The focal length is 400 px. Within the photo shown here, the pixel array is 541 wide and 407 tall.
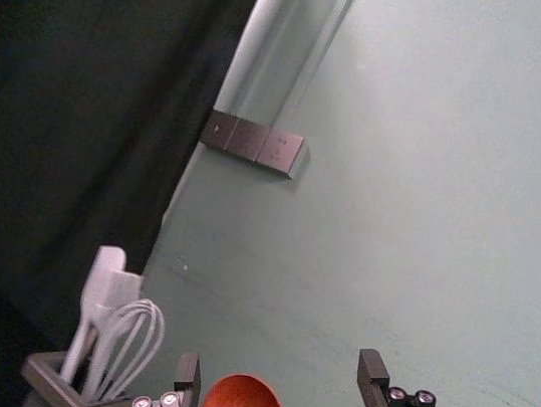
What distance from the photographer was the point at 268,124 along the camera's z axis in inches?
37.68

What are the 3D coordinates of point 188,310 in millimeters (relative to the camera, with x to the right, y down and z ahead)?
(-192, 249, 906)

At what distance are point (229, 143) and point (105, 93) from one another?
28.9cm

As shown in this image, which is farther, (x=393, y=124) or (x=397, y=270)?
(x=393, y=124)

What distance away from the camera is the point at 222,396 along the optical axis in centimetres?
28.6

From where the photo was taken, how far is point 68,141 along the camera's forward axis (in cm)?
81.4

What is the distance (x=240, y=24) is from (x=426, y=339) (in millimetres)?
835

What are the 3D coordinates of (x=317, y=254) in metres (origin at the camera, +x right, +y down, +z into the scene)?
(0.098, 0.107, 0.827)

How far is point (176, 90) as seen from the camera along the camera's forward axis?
0.94m

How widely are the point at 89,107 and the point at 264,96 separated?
0.40m

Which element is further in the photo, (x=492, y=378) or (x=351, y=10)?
(x=351, y=10)

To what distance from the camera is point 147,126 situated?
926mm

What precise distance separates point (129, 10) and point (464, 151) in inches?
28.75

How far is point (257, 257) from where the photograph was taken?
87.6 cm

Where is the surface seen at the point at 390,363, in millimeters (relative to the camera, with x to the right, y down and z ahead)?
(221, 293, 722)

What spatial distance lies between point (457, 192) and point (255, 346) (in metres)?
0.50

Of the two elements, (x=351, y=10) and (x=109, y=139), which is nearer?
(x=109, y=139)

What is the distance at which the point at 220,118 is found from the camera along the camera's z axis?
965 mm

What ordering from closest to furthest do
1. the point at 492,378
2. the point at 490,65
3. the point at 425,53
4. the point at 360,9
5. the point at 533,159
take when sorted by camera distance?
1. the point at 492,378
2. the point at 533,159
3. the point at 490,65
4. the point at 425,53
5. the point at 360,9

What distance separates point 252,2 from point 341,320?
0.80 meters

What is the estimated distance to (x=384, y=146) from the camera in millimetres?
833

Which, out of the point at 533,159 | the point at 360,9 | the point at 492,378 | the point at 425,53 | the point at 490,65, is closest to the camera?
the point at 492,378

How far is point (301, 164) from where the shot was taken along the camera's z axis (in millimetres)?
894
